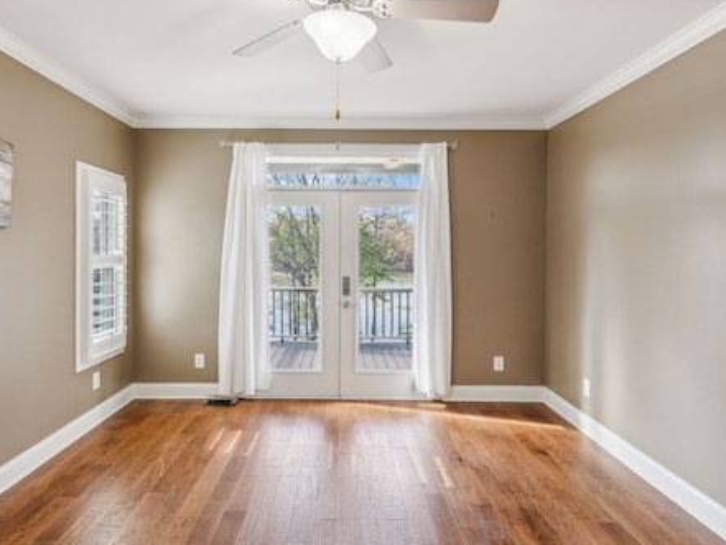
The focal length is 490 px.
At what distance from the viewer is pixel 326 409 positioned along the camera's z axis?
172 inches

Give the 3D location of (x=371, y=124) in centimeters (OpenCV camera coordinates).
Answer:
(7, -136, 448)

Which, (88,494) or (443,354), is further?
(443,354)

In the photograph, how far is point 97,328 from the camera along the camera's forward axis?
3.81 m

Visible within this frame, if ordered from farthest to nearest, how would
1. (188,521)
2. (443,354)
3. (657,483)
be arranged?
(443,354), (657,483), (188,521)

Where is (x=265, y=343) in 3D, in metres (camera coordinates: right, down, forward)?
(-0.90, 0.65, 4.47)

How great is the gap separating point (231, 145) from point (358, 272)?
166 centimetres

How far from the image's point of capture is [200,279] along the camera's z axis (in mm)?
4486

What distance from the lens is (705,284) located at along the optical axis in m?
2.66

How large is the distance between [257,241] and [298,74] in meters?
1.61

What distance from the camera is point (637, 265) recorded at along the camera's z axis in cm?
322

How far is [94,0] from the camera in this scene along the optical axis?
2.30 metres

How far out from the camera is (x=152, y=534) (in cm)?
237

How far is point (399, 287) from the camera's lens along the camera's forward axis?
467 centimetres

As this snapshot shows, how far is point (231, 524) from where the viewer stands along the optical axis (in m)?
2.48

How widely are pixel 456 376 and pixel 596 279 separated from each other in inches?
61.2

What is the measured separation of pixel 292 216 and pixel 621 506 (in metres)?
3.32

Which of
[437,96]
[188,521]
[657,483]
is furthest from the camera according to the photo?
[437,96]

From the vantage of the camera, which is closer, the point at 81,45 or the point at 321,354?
the point at 81,45

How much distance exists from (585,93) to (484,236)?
143 centimetres

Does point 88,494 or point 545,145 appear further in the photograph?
point 545,145

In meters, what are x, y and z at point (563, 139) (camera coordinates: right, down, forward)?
(1.71, -1.15, 4.26)

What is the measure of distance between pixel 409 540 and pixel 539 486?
1014mm
